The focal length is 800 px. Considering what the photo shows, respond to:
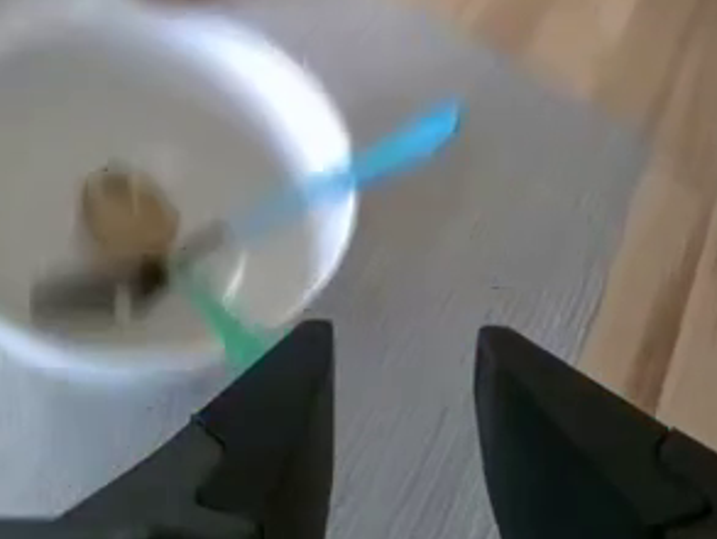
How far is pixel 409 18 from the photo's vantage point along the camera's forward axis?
1.520 feet

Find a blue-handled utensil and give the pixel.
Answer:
(356, 175)

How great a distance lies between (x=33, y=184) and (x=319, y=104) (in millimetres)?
119

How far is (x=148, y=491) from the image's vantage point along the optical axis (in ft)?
0.203

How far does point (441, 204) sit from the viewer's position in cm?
39.6

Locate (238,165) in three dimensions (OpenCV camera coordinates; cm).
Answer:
(-5.1, -4.4, 33.4)

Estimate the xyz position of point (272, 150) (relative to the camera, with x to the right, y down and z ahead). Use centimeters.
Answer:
(-3.5, -4.9, 32.1)

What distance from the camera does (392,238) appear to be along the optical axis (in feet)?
1.241

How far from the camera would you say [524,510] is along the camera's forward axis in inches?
3.49

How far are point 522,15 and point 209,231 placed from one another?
0.867ft

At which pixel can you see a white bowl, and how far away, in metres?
(13, 160), 0.300 metres

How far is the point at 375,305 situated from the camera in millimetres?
357

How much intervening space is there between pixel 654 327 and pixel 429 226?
0.120m

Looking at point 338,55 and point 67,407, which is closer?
point 67,407

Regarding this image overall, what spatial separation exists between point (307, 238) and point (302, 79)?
6.2cm

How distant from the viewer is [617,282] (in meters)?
0.398

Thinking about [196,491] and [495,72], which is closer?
[196,491]

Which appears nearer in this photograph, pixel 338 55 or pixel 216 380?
pixel 216 380

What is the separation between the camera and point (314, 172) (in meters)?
0.307
